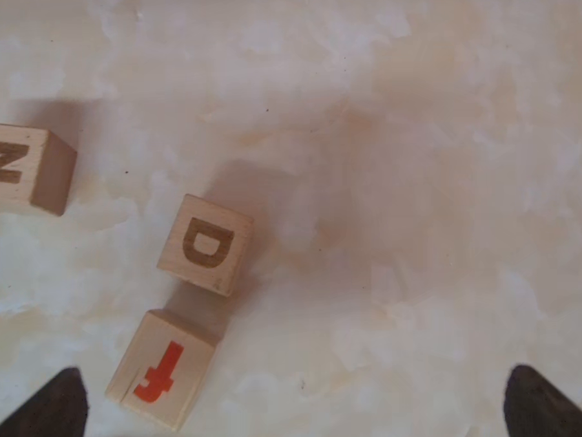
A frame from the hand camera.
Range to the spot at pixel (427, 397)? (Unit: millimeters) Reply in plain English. Seen from the camera, the spot at pixel (427, 397) lies at a depth of 204mm.
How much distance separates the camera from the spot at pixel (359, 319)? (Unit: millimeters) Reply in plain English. The camera sees the spot at pixel (359, 319) at a depth of 206mm.
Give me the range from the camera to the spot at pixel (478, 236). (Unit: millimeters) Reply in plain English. The distance from the camera to the spot at pixel (478, 236) is 218mm.
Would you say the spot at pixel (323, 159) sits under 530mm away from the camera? Yes
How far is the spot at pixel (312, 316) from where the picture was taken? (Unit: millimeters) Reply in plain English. Relative to the camera, the spot at pixel (312, 316) sits at a depth of 204mm.
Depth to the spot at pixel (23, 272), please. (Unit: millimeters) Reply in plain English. From where the picture was taken, the spot at pixel (23, 272) is about 195mm away.
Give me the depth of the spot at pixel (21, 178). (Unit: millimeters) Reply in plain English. From where the picture was taken, the spot at pixel (21, 178) is about 173mm away.
